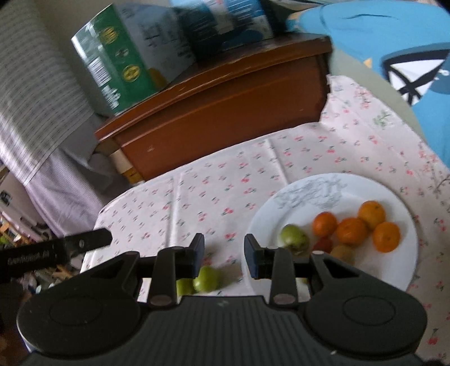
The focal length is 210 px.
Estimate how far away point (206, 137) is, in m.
0.41
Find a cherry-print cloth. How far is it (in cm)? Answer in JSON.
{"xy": [213, 196], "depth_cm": 35.2}
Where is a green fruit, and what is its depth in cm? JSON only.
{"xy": [207, 282], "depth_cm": 22.2}
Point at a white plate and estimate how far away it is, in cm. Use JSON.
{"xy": [339, 193], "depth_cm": 24.7}
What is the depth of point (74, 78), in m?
0.56
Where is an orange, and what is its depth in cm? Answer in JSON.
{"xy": [386, 234], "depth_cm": 15.9}
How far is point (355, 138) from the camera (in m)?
0.29
